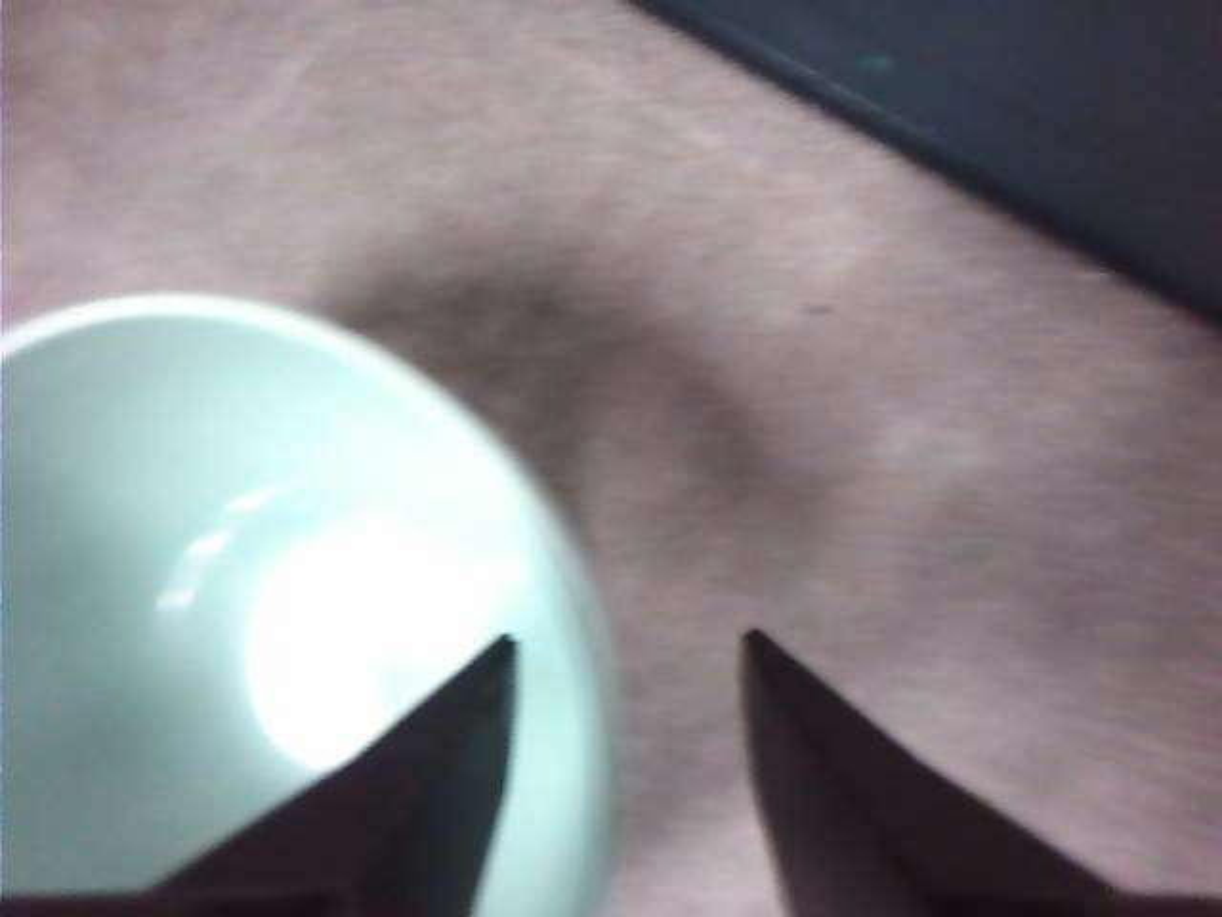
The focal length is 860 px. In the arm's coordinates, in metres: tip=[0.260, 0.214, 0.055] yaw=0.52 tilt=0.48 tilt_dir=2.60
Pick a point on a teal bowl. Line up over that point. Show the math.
Teal bowl: pixel (270, 535)
Spot straight below the gripper: (673, 630)
Offset right in the image ≈ -0.072 m
Offset up in the image ≈ 0.016 m
Image right, in the arm's axes = (cos(yaw), sin(yaw)) = (cos(0.52), sin(0.52)) = (0.868, 0.497)
Image up, in the arm's axes = (-sin(yaw), cos(yaw)) = (-0.497, 0.868)
Move = offset right * image right + offset up * image up = -0.072 * (0.868, 0.497) + 0.016 * (-0.497, 0.868) = (-0.070, -0.022) m
Goal = tip + move = (0.260, 0.214) + (-0.070, -0.022) = (0.190, 0.192) m
Distance to move = sqrt((-0.070)^2 + (-0.022)^2) = 0.073 m
Lined up before the move (within 0.02 m)? 0.073 >= 0.02, so no
